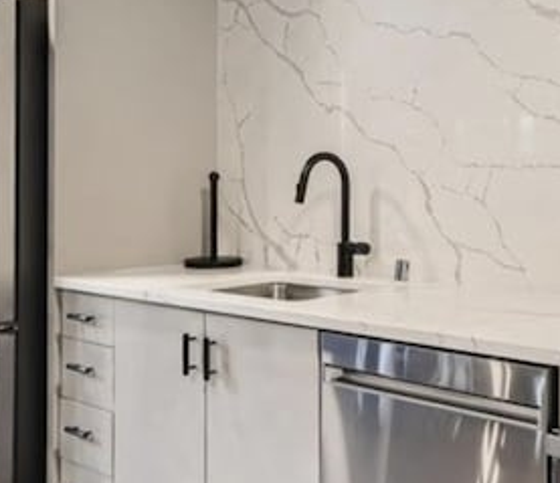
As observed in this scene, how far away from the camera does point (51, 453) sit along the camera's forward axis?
267 cm

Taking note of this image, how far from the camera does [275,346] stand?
2034mm

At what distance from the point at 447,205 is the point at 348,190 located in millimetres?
363

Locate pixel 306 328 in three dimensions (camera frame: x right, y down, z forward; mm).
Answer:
(61, 206, 1960)

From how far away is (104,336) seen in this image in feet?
8.22

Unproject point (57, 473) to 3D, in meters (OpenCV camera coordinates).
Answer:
(-0.73, 0.76, 2.66)

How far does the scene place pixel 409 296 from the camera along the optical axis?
230cm

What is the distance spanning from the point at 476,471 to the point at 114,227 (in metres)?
1.56

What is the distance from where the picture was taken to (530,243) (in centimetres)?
236

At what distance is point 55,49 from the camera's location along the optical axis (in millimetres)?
2583

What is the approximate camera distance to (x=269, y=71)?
2961 millimetres

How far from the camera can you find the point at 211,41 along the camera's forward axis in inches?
122

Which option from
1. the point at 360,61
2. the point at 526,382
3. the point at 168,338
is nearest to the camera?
the point at 526,382

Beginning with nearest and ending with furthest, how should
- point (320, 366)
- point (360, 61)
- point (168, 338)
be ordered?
1. point (320, 366)
2. point (168, 338)
3. point (360, 61)

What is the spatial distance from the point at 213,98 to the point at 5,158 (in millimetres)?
896

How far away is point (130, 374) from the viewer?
2.42 m

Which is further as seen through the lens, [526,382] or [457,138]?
[457,138]

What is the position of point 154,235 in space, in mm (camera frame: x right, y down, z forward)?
(-462, -25, 2947)

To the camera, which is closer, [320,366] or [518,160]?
[320,366]

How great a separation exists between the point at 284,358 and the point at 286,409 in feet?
0.41

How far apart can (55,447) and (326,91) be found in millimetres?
1509

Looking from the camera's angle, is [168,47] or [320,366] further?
[168,47]

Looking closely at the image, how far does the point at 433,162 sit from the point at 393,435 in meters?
1.03
